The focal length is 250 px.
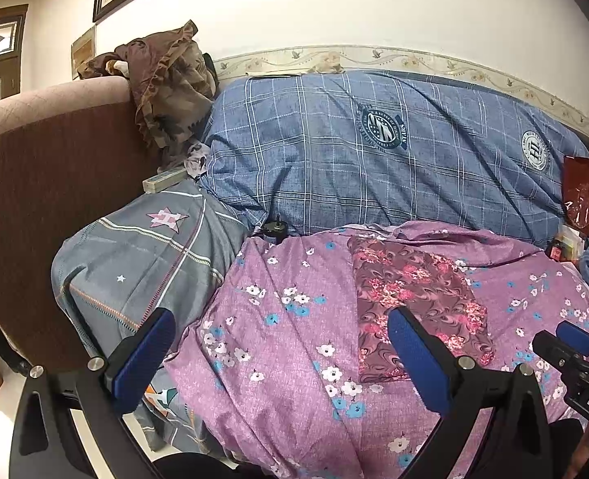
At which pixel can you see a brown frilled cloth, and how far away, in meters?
(167, 88), 0.553 meters

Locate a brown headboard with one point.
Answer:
(49,173)

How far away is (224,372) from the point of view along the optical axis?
297 millimetres

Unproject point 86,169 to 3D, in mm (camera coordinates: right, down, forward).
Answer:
(-488, -165, 424)

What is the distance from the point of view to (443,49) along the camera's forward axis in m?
0.609

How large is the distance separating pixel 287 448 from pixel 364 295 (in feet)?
0.854

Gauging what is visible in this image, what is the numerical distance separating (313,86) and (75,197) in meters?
0.677

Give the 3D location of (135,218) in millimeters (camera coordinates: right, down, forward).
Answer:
(-359, -47, 485)

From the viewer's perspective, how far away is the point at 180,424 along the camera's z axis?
0.290m

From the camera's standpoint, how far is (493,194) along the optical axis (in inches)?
20.62

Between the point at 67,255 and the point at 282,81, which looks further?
the point at 282,81

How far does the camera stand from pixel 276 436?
0.792ft

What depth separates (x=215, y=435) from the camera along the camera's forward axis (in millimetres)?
247

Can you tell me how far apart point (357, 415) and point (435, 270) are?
30.8cm

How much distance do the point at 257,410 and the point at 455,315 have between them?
32.0 centimetres

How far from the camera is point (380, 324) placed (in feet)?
1.130

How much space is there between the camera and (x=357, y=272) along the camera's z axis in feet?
1.445

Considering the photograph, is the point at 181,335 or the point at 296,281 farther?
the point at 296,281

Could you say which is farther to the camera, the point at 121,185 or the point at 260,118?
the point at 260,118

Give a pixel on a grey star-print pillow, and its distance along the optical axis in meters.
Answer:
[139, 263], 0.395 meters
